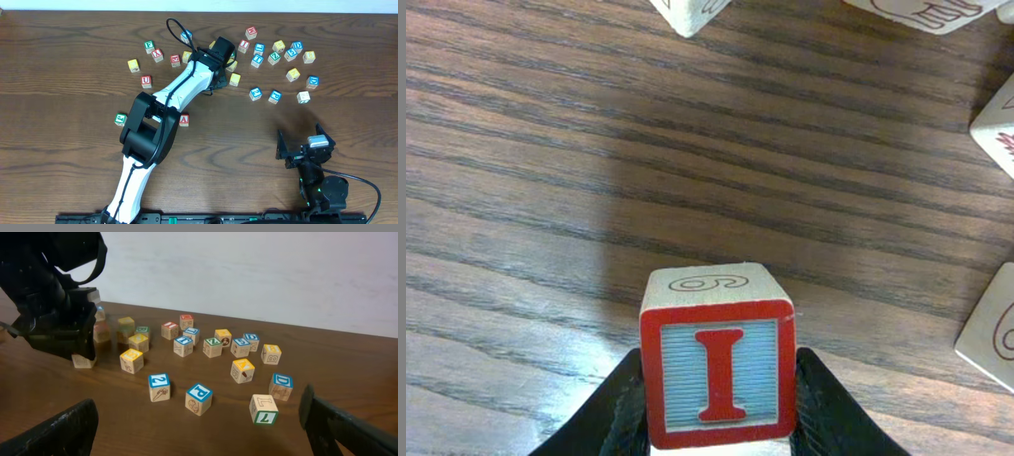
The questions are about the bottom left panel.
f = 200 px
1. how far left-right is the scattered blocks at (199, 397) relative to the hand
(Unit: centimeters) Format: JSON Count right as positive.
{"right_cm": 0.2}
2. Need depth of the scattered blocks at (199, 397) from the camera. (Unit: centimeters) Format: JSON
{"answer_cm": 28.8}
